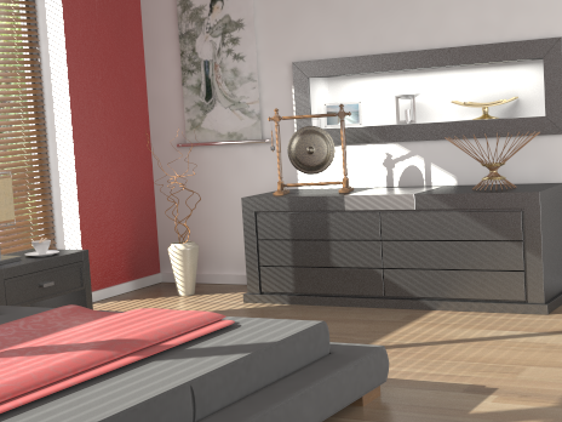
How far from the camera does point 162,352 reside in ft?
11.8

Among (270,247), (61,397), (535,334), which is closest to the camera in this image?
(61,397)

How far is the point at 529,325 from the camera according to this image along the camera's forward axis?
514 cm

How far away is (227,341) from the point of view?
3698 millimetres

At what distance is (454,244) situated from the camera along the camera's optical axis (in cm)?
556

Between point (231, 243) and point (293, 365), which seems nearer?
point (293, 365)

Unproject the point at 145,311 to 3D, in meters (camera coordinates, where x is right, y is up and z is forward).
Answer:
(-0.52, -0.38, 4.08)

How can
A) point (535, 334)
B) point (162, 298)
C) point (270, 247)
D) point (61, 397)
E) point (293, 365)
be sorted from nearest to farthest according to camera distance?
point (61, 397) → point (293, 365) → point (535, 334) → point (270, 247) → point (162, 298)

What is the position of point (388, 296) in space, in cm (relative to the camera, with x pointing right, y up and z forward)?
(57, -46, 580)

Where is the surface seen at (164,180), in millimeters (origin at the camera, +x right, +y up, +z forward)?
(-773, 204, 7068)

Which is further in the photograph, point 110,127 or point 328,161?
point 110,127

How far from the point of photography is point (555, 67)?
576 cm

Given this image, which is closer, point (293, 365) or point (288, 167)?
point (293, 365)

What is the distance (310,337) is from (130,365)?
73cm

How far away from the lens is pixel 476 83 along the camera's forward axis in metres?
6.25

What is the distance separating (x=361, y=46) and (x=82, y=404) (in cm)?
378

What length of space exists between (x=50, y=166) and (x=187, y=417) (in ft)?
11.9

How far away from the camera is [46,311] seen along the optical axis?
4.25 meters

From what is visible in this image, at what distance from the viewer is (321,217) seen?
19.4 feet

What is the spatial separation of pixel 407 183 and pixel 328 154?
50 cm

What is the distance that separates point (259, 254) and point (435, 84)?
1.45m

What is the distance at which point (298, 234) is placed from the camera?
5.99m

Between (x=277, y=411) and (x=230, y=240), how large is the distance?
11.8ft
